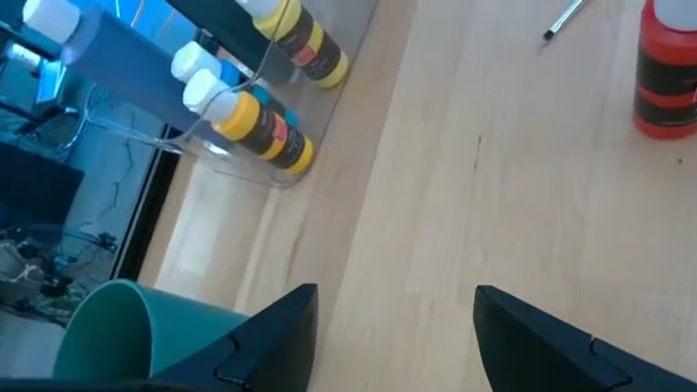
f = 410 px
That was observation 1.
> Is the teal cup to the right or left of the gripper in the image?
left
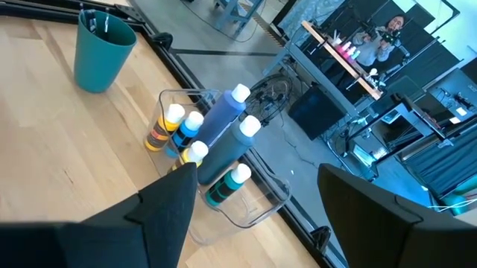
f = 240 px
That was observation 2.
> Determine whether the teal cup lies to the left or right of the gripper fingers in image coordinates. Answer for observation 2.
left
